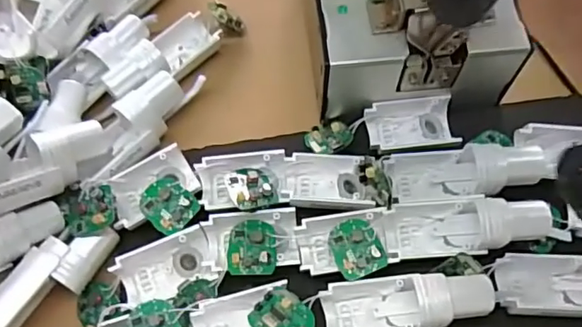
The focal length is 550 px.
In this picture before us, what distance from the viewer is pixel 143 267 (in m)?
0.335

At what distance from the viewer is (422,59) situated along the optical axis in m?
0.332

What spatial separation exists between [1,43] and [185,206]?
6.92 inches

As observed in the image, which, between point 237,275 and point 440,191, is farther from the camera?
point 440,191

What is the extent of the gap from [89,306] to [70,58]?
172 millimetres

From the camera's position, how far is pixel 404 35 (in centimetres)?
32.9

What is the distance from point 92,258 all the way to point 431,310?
7.97 inches

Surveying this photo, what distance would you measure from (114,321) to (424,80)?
23.5cm

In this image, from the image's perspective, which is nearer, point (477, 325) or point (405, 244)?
point (477, 325)

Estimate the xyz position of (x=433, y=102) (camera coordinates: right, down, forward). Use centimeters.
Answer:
(9.5, -4.1, 36.5)

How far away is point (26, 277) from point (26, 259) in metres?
0.012

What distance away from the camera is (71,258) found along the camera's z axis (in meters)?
0.329

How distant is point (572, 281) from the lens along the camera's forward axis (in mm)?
318

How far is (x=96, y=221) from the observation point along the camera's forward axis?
1.084 ft

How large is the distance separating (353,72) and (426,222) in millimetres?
110

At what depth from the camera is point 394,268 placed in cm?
31.9

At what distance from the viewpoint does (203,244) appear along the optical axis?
0.343m

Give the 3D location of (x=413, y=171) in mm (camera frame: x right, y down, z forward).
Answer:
(80, 6, 360)

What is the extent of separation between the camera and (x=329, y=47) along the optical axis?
32.8cm

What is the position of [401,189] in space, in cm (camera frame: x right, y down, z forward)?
(7.2, 1.7, 35.7)

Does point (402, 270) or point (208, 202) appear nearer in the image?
point (402, 270)
